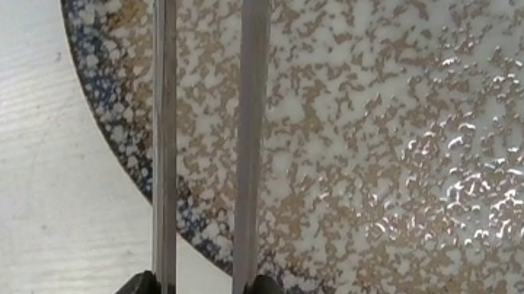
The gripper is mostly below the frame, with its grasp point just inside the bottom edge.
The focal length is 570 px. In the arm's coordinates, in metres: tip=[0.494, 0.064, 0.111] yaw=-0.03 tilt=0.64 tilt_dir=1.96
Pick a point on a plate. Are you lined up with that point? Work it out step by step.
Plate: at (479, 131)
Where the gripper would land if lowered vertically: (273, 205)
Error right in the picture ≈ 0.072 m
Error up in the picture ≈ 0.033 m
Picture right, in the arm's axes = (cos(yaw), sin(yaw)) = (cos(-0.03), sin(-0.03)) = (1.000, -0.030)
Picture up, in the arm's axes = (-sin(yaw), cos(yaw)) = (0.030, 1.000)
Move = error right × picture right + error up × picture up = 0.072 × (1.000, -0.030) + 0.033 × (0.030, 1.000) = (0.073, 0.031) m
Target = tip + move = (0.494, 0.064) + (0.073, 0.031) = (0.567, 0.095) m
Length of the move = √(0.073² + 0.031²) = 0.079 m
Lined up (within 0.02 m)? 0.079 ≥ 0.02, so no
